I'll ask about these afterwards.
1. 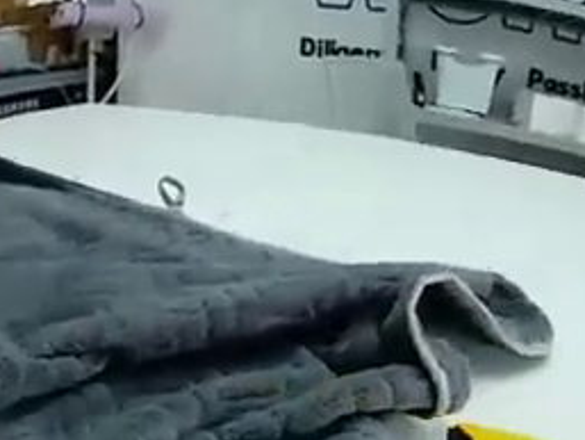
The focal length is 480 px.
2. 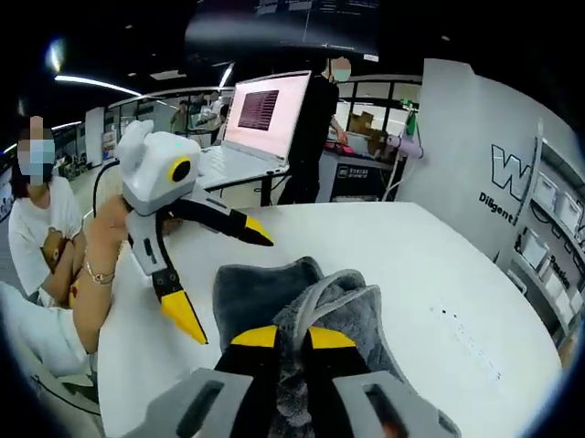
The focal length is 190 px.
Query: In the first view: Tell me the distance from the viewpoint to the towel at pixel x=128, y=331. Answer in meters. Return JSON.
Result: {"estimate_m": 0.214}
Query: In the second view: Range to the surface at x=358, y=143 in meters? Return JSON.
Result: {"estimate_m": 2.151}
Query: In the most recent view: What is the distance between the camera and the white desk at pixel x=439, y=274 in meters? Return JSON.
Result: {"estimate_m": 0.380}
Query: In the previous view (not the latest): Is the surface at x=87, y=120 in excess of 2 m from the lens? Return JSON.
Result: {"estimate": false}
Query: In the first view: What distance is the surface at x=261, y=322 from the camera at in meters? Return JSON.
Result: {"estimate_m": 0.237}
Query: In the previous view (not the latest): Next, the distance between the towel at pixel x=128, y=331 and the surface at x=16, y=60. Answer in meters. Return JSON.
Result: {"estimate_m": 2.679}
